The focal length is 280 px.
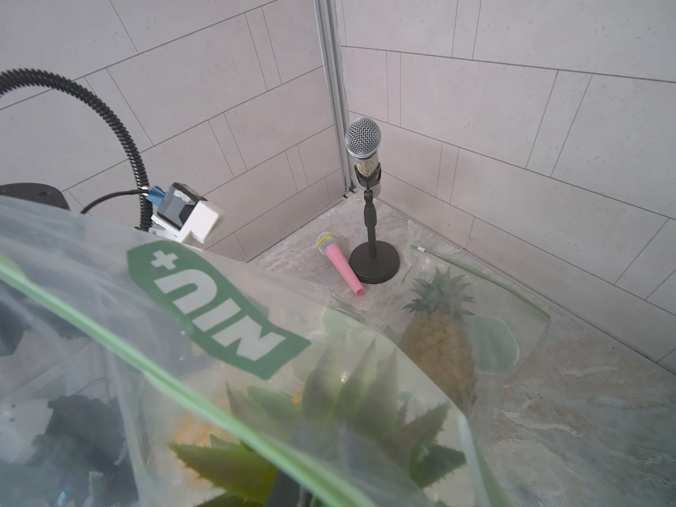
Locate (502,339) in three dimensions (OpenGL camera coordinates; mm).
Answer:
(284, -141, -504)

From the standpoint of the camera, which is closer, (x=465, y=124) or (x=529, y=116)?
(x=529, y=116)

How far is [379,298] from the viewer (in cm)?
60.2

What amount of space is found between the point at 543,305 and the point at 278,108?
0.68 meters

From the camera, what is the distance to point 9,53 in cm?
41.1

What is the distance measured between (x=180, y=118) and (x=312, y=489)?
0.68m

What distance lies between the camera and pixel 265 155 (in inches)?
28.78

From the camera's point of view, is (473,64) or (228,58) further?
(228,58)

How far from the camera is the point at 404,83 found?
57.4 cm

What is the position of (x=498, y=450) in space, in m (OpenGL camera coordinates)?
(0.225, -0.259, -0.400)

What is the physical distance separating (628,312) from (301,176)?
2.364 ft

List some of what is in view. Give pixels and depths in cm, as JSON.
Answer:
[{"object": "pink microphone", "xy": [339, 263], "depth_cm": 64.3}, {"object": "stand", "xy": [370, 216], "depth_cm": 56.5}]

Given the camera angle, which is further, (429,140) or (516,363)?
(429,140)

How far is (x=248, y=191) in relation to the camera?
29.52 inches

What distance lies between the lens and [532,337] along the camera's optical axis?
19.60 inches

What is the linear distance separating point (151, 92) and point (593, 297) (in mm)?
838

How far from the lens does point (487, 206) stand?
557mm

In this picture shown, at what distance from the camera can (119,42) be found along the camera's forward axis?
47.9 centimetres
